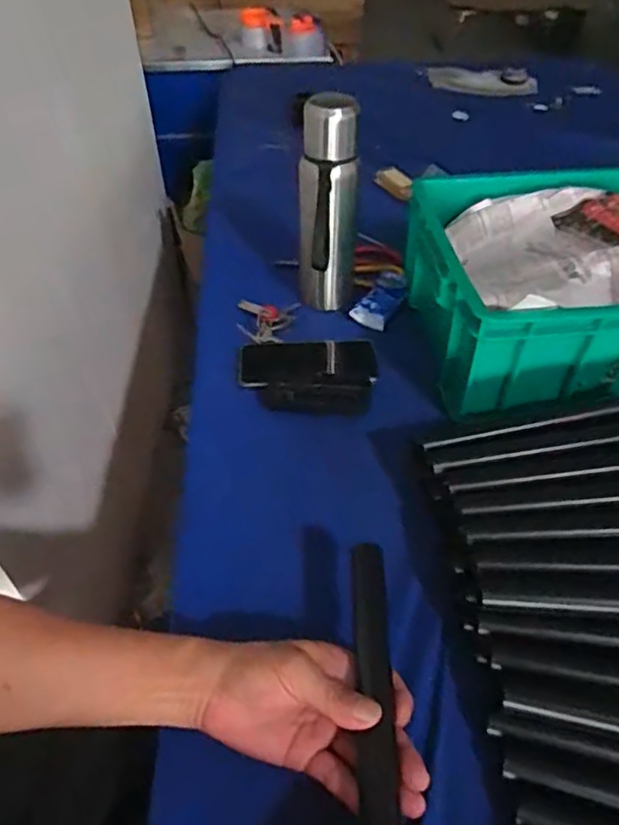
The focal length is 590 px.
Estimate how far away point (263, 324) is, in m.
0.75
